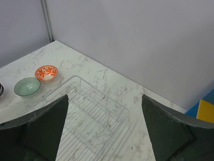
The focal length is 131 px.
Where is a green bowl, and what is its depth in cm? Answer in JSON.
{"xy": [27, 86], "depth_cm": 64.9}
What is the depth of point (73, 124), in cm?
57.2
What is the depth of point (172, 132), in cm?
8.1
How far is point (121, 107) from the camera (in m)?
0.657
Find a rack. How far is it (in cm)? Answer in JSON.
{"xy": [83, 117], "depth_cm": 60.0}
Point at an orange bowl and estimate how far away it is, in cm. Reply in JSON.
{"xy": [46, 73], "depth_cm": 72.6}
